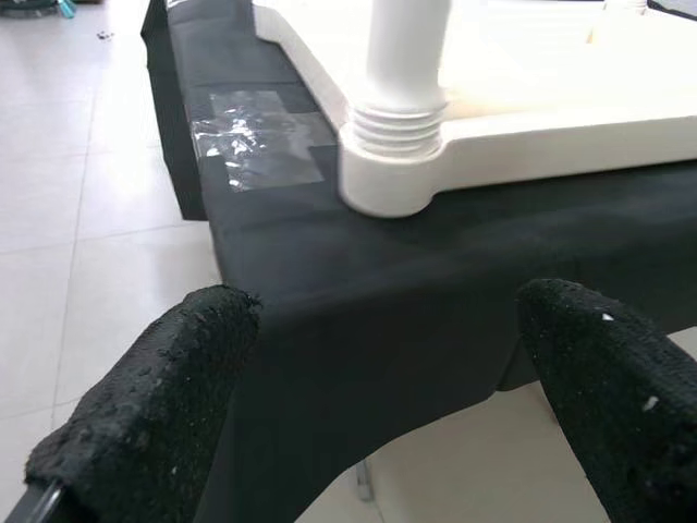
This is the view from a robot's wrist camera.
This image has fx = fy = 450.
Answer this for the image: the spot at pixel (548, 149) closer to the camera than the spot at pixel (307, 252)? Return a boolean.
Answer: false
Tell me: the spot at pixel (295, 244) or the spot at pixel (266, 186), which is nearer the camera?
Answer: the spot at pixel (295, 244)
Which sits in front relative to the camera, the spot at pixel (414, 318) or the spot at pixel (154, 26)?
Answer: the spot at pixel (414, 318)
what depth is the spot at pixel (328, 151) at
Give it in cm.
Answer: ~28.8 cm
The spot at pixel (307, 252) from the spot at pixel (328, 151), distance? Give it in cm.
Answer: ~10.3 cm
